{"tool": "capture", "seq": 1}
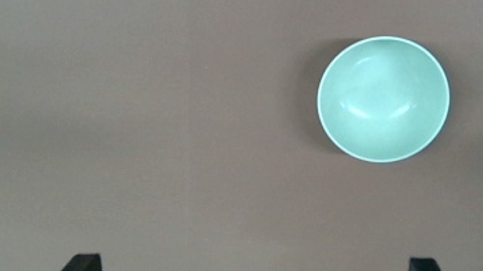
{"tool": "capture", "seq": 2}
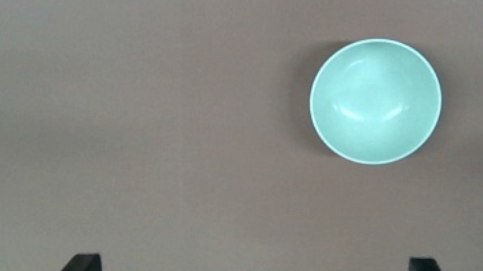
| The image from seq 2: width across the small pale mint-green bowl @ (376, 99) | 0.138 m. |
